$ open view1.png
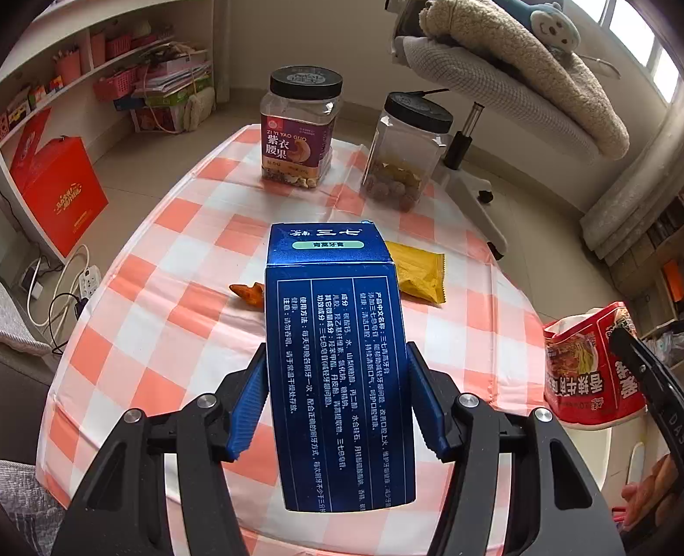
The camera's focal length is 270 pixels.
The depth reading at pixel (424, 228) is 0.381 m.
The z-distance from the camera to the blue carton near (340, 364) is 0.098 m.
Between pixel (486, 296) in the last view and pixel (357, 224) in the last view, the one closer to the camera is pixel (357, 224) in the last view.
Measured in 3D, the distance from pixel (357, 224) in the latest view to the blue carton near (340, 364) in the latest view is 0.072 m.
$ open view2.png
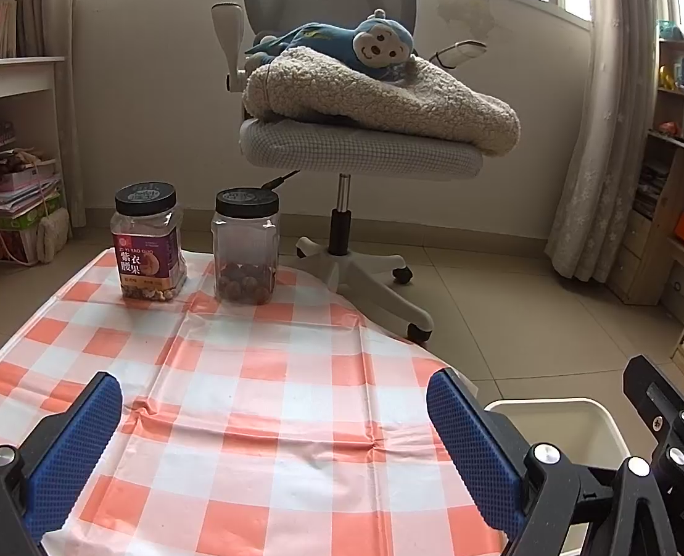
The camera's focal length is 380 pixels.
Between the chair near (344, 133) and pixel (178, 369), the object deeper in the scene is the chair near (344, 133).
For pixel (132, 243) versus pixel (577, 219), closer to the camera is pixel (132, 243).
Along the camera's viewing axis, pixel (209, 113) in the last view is 1.220 m out.
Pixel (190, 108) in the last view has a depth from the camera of 1.196 m.
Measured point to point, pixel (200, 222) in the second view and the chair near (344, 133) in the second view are 0.974 m apart.
